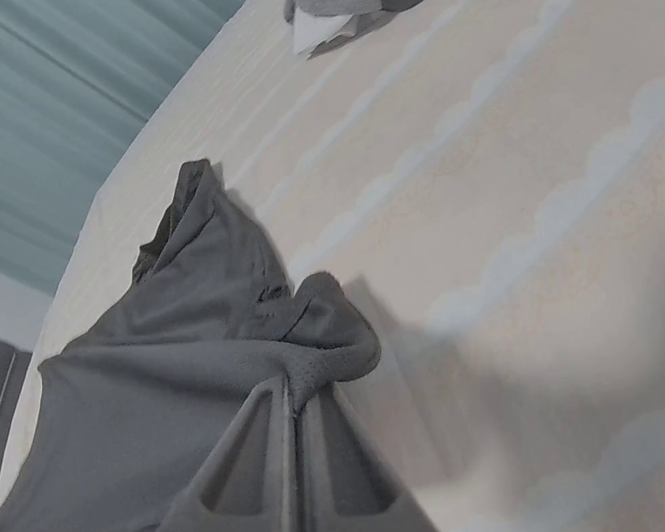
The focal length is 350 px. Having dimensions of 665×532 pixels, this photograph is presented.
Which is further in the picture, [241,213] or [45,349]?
[45,349]

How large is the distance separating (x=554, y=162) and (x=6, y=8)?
1.873m

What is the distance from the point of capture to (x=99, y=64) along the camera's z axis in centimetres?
113.3

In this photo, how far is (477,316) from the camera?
0.429ft

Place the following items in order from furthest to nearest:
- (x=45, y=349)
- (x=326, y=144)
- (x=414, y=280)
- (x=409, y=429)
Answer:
1. (x=45, y=349)
2. (x=326, y=144)
3. (x=414, y=280)
4. (x=409, y=429)

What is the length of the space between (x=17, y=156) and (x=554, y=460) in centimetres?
218.5

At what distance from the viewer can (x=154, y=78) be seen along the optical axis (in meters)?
1.250

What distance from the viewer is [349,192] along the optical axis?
8.04 inches

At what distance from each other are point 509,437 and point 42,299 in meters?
2.839

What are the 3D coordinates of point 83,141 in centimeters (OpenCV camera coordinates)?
(-121.3, -57.0, 137.6)

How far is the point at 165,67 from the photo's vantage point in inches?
48.43

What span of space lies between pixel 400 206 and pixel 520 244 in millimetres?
64

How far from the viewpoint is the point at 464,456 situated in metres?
0.114

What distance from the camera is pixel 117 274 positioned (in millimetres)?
467

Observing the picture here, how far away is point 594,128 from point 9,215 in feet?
8.205

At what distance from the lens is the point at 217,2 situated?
1.102 m

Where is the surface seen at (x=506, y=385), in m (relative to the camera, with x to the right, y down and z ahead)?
(0.059, 0.042, 0.115)

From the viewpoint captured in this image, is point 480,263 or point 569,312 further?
point 480,263

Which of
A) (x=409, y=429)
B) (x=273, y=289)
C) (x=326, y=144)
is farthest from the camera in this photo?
(x=326, y=144)

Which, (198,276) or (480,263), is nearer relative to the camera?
(480,263)

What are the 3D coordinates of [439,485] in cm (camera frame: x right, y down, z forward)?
(3.8, 7.7, 11.5)

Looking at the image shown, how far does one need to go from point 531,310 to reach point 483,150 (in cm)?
7.7

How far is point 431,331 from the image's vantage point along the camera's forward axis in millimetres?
141
